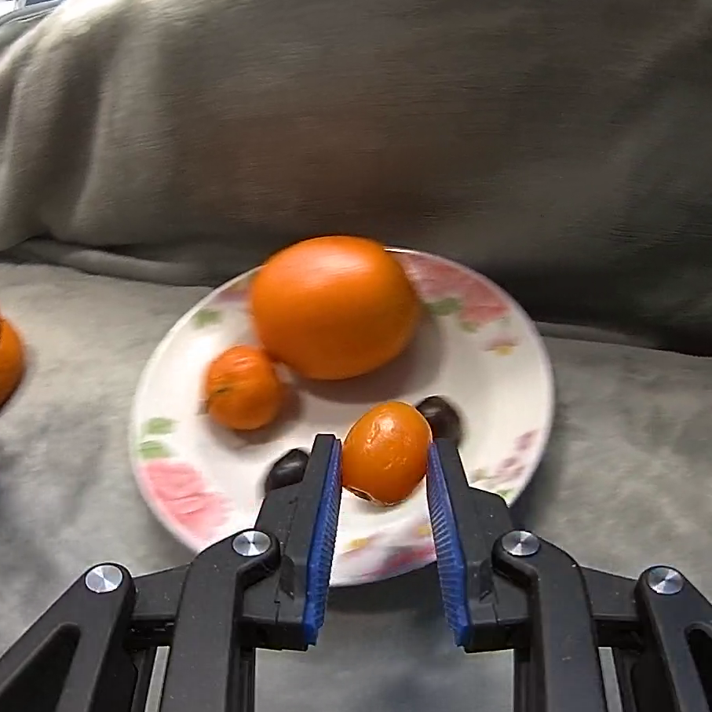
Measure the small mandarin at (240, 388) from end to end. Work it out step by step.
Real size ≈ 3.8 cm
Opposite edges: (220, 354), (264, 428)
Size in pixels = √((264 - 220)² + (428 - 354)²) = 86 px
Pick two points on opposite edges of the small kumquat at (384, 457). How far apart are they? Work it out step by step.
Real size ≈ 2.7 cm
Opposite edges: (377, 503), (393, 401)
Size in pixels = √((393 - 377)² + (503 - 401)²) = 103 px
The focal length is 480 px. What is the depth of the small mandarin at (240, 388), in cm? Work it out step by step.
Distance from the camera = focal length × real size / size in pixels = 480 × 3.8 / 86 = 21.2 cm
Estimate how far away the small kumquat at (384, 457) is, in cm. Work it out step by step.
Distance from the camera = focal length × real size / size in pixels = 480 × 2.7 / 103 = 12.6 cm
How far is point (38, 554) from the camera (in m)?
0.172
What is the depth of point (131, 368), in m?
0.255
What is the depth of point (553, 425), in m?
0.206
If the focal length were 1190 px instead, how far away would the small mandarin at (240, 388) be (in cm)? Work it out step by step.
Distance from the camera = focal length × real size / size in pixels = 1190 × 3.8 / 86 = 52.6 cm
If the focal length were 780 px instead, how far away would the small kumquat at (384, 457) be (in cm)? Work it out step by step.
Distance from the camera = focal length × real size / size in pixels = 780 × 2.7 / 103 = 20.4 cm
